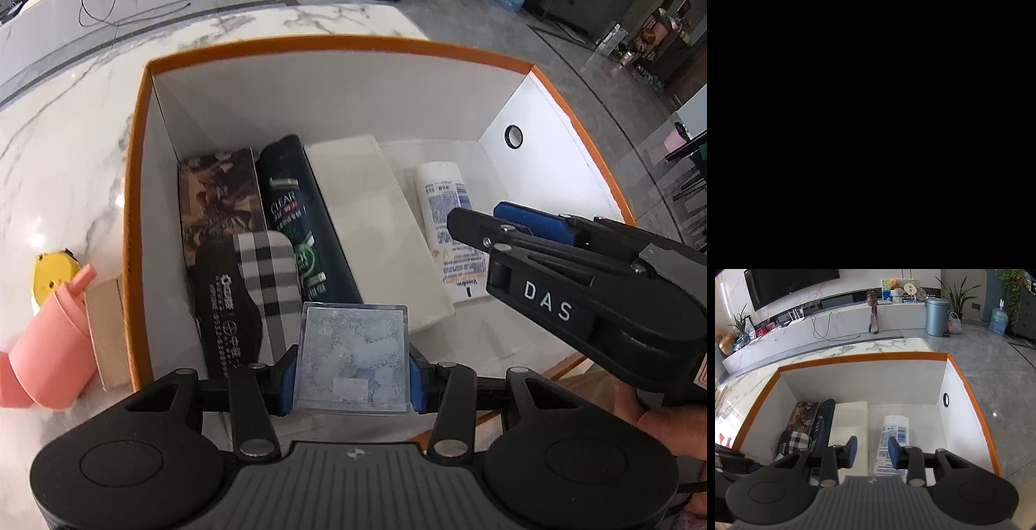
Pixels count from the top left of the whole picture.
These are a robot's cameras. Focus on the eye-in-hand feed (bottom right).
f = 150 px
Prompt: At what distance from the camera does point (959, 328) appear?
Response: Depth: 135.9 centimeters.

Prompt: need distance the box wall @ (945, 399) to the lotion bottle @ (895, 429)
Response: Close to 9.8 centimeters.

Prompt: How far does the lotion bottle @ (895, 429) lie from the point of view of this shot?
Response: Close to 22.6 centimeters.

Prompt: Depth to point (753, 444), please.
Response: I'd estimate 16.4 centimeters.

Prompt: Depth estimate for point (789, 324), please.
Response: About 140.6 centimeters.

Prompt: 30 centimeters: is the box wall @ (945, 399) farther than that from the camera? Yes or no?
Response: no

